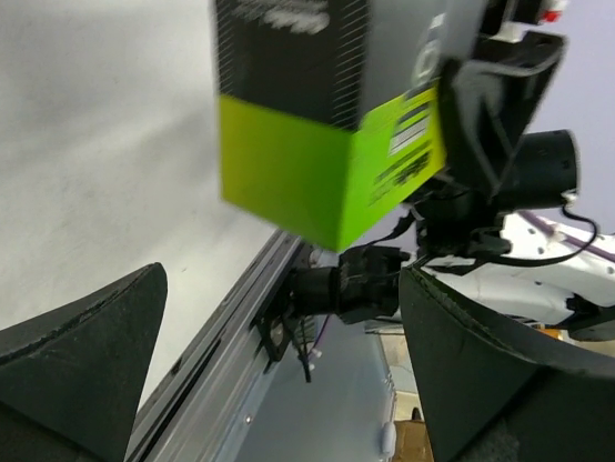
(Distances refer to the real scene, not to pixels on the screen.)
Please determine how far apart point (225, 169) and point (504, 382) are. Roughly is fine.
11 centimetres
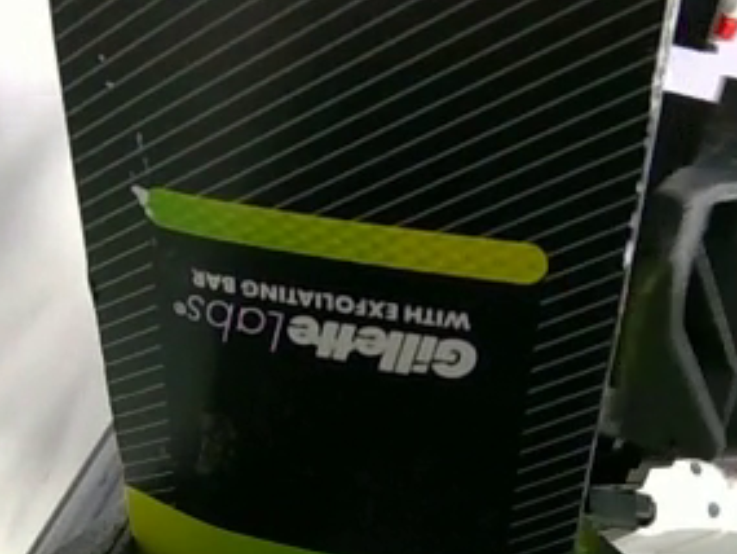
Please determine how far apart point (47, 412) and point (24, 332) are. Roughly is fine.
4 centimetres
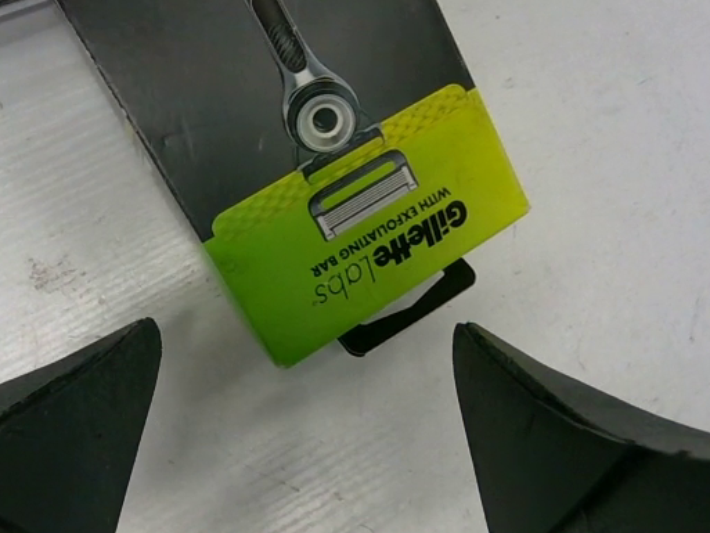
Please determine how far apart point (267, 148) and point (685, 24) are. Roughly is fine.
23 centimetres
